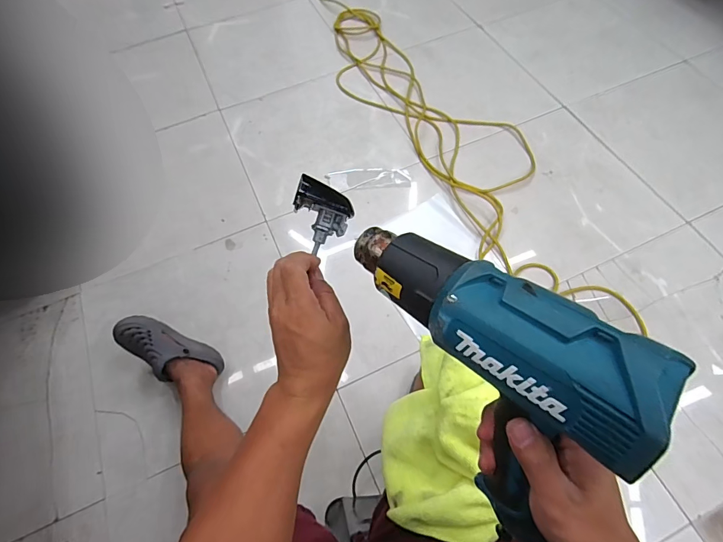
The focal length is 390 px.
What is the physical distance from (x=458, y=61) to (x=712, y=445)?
5.113 feet

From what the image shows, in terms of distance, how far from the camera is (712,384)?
3.199ft

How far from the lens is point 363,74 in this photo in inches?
61.09

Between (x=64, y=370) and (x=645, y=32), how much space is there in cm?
238.5

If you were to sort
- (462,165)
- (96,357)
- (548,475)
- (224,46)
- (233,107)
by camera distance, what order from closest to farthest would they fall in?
(548,475) < (96,357) < (462,165) < (233,107) < (224,46)

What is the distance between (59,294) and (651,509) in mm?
1645

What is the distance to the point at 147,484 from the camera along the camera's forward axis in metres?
0.933

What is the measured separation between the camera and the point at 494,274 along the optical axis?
0.839 ft

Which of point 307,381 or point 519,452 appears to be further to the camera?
point 307,381

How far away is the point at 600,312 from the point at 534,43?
3.996 ft

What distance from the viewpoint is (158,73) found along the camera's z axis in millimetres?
1515

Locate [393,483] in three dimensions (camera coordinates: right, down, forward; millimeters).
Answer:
(39, 259, 474)

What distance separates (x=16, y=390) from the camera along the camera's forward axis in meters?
1.014

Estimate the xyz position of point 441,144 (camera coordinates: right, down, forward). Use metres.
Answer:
(0.280, -0.445, 1.369)

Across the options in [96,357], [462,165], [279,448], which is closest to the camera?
[279,448]

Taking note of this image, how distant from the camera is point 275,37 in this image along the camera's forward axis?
1.702 meters

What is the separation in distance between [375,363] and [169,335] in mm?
525

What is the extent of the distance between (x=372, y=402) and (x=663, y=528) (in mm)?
697

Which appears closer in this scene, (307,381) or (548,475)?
(548,475)

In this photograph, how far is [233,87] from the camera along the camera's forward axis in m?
1.535

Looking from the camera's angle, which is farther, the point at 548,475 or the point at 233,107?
the point at 233,107

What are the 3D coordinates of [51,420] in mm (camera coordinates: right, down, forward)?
(-785, 381, 989)

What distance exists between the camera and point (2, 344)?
41.40 inches
